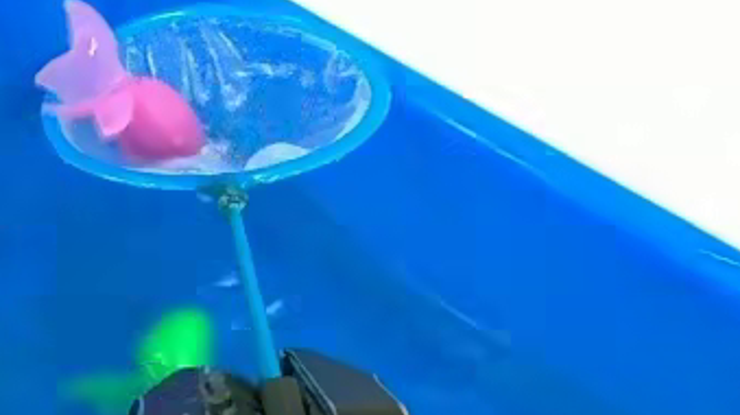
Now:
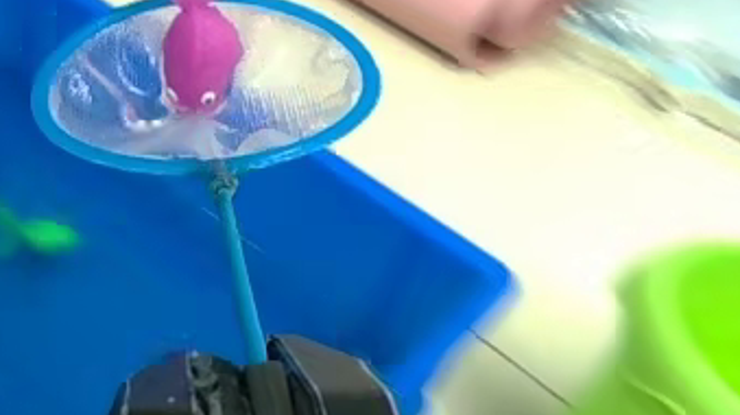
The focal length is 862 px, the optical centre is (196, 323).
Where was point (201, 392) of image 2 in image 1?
on the gripper
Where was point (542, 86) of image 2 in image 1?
out of view
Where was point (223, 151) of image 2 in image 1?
moved
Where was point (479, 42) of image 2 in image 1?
out of view
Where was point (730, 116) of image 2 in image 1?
out of view
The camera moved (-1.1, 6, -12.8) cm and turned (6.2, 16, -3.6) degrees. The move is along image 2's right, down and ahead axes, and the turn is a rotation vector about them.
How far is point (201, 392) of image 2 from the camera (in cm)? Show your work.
Match in image 1: it moves with the camera, so can't triangulate
Depth by eye ≈ 7.6 cm
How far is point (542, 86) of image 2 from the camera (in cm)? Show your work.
Match in image 1: out of view, so can't triangulate
Depth by eye ≈ 54.2 cm
